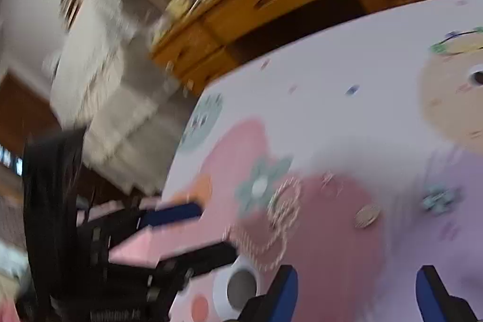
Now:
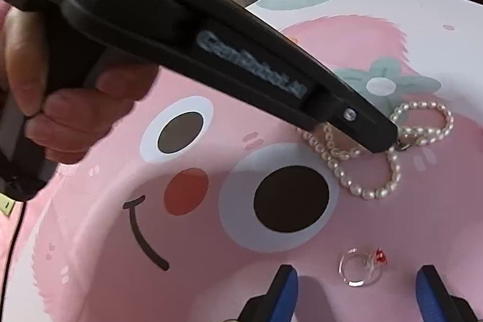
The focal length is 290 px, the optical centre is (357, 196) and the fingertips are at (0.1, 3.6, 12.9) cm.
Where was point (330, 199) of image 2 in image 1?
[256, 280]
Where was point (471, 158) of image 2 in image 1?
[318, 209]
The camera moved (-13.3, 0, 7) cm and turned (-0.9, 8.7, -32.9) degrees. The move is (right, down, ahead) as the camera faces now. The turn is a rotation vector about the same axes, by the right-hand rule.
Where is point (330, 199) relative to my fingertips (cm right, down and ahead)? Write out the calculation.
Match in image 1: (256, 280)
Lens distortion: too large to triangulate
Depth: about 14.9 cm
Right of the camera = (x - centre x) * depth / focal length = (330 - 357) * 14.9 / 290 = -1.4 cm
Down from the camera = (y - centre y) * depth / focal length = (199 - 196) * 14.9 / 290 = 0.2 cm
Offset = (right, down, depth) - fingertips = (-1.4, 0.2, 14.9) - (0.1, 3.6, 12.9) = (-1.5, -3.4, 2.0) cm
Would closing now pinch that exact spot? no
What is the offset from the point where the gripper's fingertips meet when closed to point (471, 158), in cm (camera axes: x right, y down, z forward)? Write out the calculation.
Match in image 1: (318, 209)
Lens distortion: small
With the camera's turn undone = (318, 209) rotated by (0.9, -8.7, 32.9) degrees = (275, 168)
Shift in x = 275 - 471 = -196 px
Pixels from centre = 275 - 357 = -82 px
Depth = (focal length * move right - pixels from centre * move ahead) / shift = (290 * (-13.3) - (-82) * 7) / (-196) = (-3857 - (-574)) / (-196) = -3283 / (-196) = 16.8 cm
Right of the camera: about 7.1 cm
Down from the camera: about -2.3 cm
Offset = (right, down, depth) - fingertips = (7.1, -2.3, 16.8) - (0.1, 3.6, 12.9) = (7.0, -5.9, 3.9) cm
Would closing now pinch that exact spot? no
